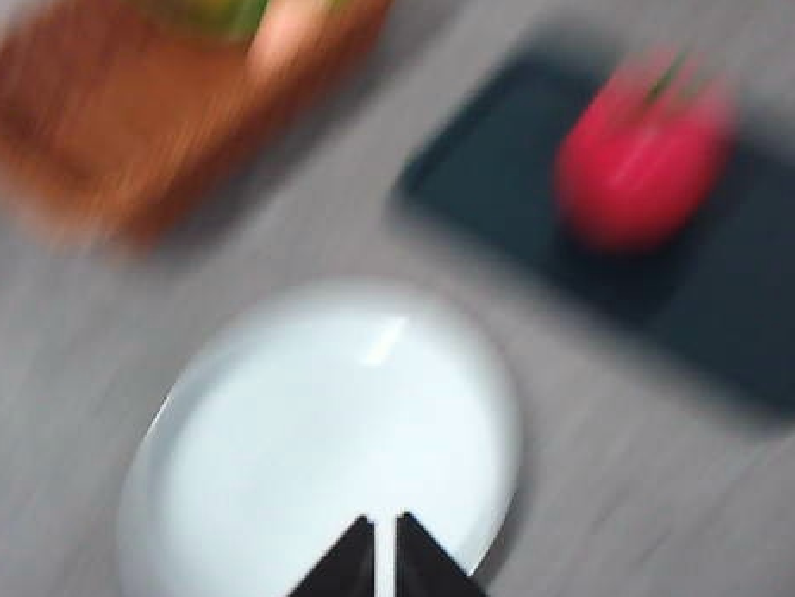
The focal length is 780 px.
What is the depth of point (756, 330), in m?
0.40
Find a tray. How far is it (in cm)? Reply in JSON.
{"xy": [782, 287], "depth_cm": 40.9}
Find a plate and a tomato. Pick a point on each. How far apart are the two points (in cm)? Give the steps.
Plate: pixel (318, 461), depth ~ 39.6 cm
Tomato: pixel (642, 159), depth ~ 38.0 cm
Difference in the image plane ~ 21.9 cm
Depth difference = 39.6 - 38.0 = 1.6 cm
Straight-line distance = sqrt(difference in the image plane**2 + depth difference**2) = sqrt(21.9**2 + 1.6**2) = 22.0 cm
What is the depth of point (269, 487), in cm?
39.2
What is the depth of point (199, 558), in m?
0.38
